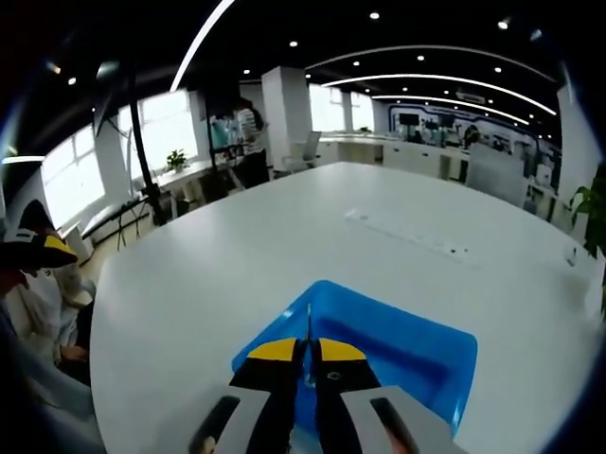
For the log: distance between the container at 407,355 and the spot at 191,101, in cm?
453.1 cm.
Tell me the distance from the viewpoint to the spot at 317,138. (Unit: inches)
74.9 in.
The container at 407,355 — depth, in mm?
152 mm.
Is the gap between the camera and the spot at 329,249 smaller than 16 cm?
No.
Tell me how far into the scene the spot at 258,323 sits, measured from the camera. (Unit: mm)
215 mm.
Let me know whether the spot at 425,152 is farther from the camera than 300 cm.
No.
